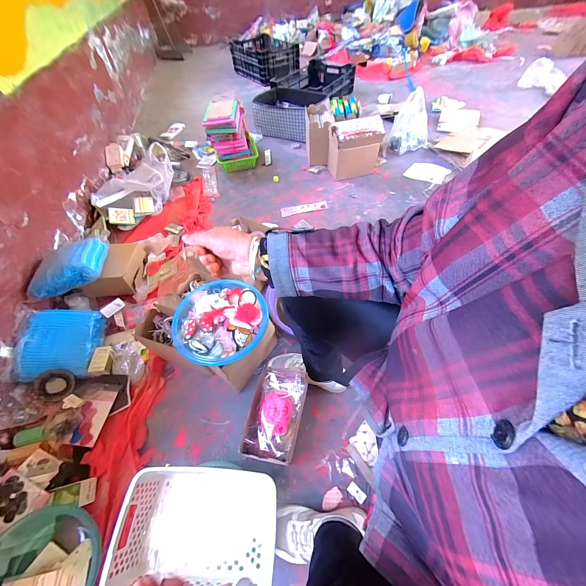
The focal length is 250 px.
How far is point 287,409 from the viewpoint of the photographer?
1.881 feet

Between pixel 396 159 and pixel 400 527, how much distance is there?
66.08 inches

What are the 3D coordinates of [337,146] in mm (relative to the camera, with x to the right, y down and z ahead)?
(224, -733, 1248)

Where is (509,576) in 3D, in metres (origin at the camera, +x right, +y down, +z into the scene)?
(0.122, 0.160, 0.140)

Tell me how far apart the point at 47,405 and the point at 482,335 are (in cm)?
105.4

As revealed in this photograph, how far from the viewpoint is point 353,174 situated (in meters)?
1.415

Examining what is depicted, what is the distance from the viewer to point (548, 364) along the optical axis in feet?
0.400

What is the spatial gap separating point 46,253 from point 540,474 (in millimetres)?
1339

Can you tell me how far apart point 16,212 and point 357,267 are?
1203 mm

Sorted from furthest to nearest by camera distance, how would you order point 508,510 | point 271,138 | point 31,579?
point 271,138 > point 31,579 > point 508,510

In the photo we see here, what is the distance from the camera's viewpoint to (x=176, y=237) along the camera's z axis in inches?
45.73

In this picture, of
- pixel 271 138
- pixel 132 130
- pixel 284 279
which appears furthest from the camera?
pixel 132 130

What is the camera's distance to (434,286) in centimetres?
23.9

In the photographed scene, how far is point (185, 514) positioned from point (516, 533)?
2.127 feet

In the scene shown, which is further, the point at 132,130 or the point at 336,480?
the point at 132,130

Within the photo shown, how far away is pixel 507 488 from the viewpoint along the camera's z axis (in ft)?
0.503

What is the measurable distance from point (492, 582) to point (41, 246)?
1345 millimetres

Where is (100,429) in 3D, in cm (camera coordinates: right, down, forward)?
(-54.0, 38.3, 70.0)

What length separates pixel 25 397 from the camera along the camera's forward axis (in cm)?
71.1

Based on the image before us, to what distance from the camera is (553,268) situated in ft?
0.461

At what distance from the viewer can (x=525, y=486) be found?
147 mm

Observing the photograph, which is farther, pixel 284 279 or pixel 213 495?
pixel 213 495

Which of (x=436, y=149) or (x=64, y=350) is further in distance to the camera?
(x=436, y=149)
